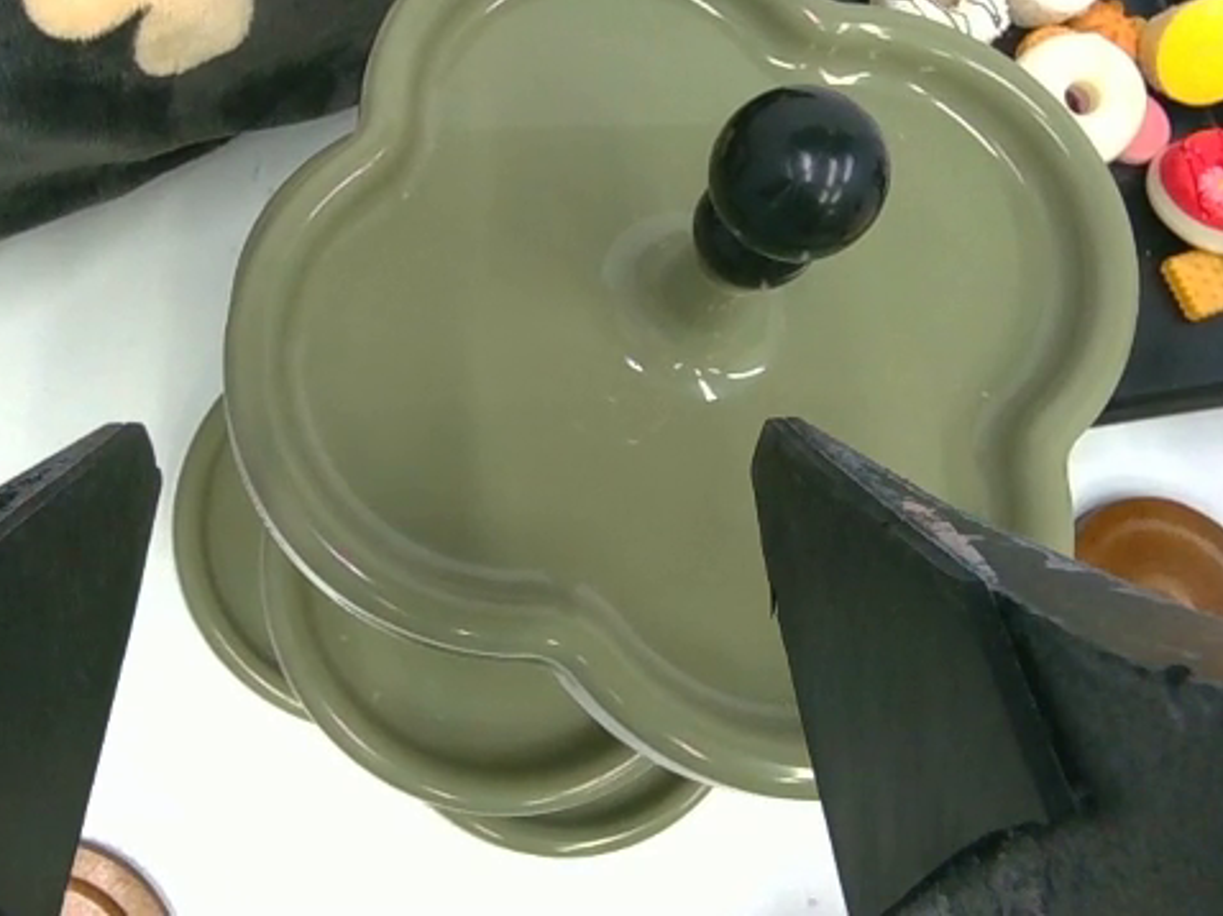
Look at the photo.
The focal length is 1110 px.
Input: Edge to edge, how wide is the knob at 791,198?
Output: 3.9 cm
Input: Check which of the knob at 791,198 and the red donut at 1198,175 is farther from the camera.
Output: the red donut
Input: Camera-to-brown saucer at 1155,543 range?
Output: 49.7 cm
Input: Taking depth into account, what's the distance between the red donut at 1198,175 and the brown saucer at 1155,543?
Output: 18.6 cm
